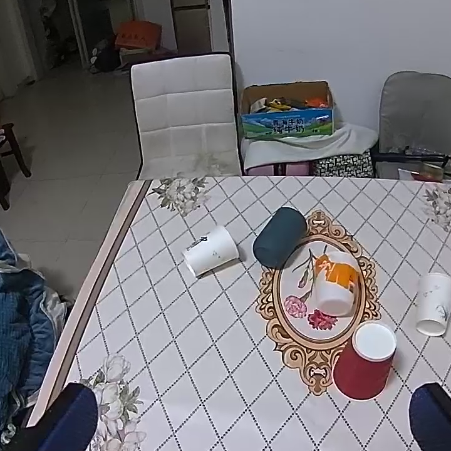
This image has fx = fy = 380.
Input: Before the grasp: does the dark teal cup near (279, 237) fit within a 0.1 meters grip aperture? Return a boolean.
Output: true
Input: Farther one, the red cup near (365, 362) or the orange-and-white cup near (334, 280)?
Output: the orange-and-white cup
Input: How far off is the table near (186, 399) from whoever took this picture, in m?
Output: 0.56 meters
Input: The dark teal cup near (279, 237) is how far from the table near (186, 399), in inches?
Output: 13 inches
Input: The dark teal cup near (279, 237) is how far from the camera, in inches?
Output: 28 inches
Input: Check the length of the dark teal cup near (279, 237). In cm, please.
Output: 13 centimeters
